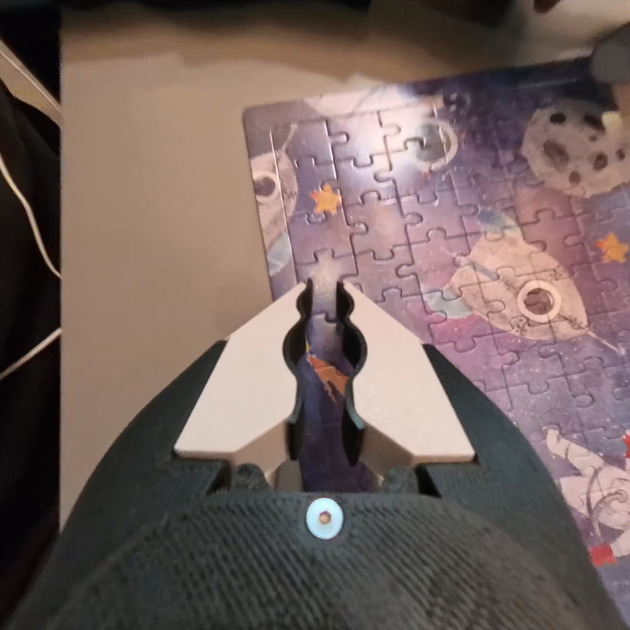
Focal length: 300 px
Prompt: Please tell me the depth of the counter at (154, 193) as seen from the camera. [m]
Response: ~0.168 metres

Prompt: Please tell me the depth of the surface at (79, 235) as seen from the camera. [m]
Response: ~0.165 metres

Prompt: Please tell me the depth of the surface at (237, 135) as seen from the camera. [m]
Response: ~0.171 metres

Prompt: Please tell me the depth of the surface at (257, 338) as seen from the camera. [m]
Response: ~0.097 metres

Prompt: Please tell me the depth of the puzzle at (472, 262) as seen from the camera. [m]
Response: ~0.157 metres

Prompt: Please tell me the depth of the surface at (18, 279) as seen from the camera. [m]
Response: ~0.150 metres

